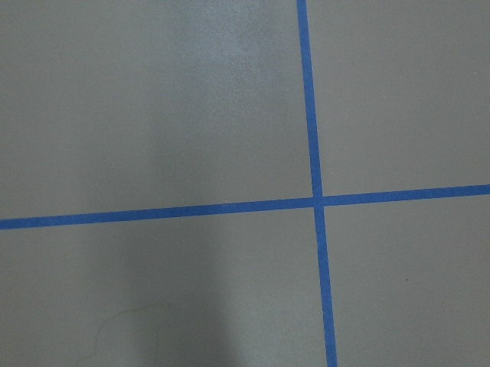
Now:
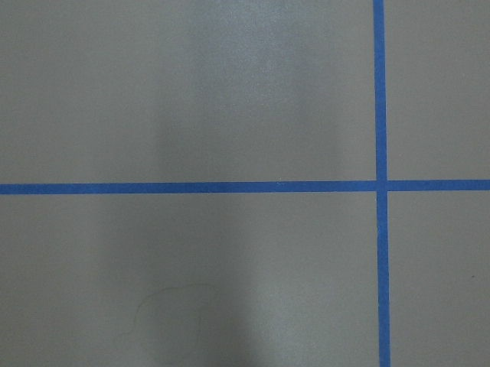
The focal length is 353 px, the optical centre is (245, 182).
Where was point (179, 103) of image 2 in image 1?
[129, 137]
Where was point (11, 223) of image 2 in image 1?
out of view
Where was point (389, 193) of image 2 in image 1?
[325, 207]
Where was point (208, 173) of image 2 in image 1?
[159, 199]
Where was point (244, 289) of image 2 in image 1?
[197, 306]
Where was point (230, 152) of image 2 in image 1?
[178, 179]
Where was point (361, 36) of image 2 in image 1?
[291, 68]
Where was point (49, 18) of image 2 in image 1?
[6, 65]
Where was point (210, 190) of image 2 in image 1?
[161, 215]
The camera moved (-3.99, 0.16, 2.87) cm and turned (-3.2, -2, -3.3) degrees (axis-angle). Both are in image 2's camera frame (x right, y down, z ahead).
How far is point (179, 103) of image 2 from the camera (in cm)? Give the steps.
Match in image 1: (129, 137)
Lens distortion: small
Without the rotation = (129, 137) rotated by (3.2, 2, 3.3) degrees = (145, 111)
Disparity in x = 145 - 179 = -34 px
Pixels from centre = 145 - 245 = -100 px
Depth = (focal length × move right - pixels from centre × move ahead) / disparity = (353 × (-3.99) - (-100) × 2.87) / (-34) = (-1408.47 - (-287)) / (-34) = -1121.47 / (-34) = 33.0 cm
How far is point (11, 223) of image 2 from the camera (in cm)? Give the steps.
Match in image 1: out of view, so can't triangulate
Depth ≈ 33.1 cm
